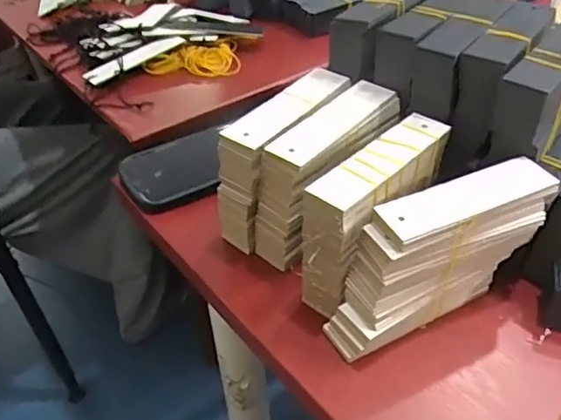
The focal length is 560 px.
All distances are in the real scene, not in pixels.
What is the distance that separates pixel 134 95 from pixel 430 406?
1.566 ft

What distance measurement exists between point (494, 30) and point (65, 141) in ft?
2.86

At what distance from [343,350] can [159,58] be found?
0.47 m

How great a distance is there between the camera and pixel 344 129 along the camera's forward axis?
1.338ft

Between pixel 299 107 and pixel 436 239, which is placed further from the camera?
pixel 299 107

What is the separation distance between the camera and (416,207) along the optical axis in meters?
0.35

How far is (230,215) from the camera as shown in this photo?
44.9 cm

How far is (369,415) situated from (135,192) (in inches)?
11.32

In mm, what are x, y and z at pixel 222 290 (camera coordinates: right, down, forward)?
(-45, 62, 434)

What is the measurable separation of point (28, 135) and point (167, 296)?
0.47 m

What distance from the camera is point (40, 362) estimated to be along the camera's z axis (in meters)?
1.32

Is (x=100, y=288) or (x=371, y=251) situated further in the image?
(x=100, y=288)

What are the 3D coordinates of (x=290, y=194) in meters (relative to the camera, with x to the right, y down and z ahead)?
(0.007, -0.011, 0.393)

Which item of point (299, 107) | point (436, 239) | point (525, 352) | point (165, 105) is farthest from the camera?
point (165, 105)

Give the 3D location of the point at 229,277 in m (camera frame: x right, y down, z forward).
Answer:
(-0.040, 0.054, 0.447)

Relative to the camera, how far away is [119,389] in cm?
125.3

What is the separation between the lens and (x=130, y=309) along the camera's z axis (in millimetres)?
1249

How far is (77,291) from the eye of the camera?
131.9cm

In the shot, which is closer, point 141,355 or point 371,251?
point 371,251

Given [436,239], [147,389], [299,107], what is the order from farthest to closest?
[147,389]
[299,107]
[436,239]

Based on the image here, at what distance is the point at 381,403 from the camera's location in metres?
0.36

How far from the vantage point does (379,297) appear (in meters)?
0.35

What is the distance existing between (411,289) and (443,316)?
64 millimetres
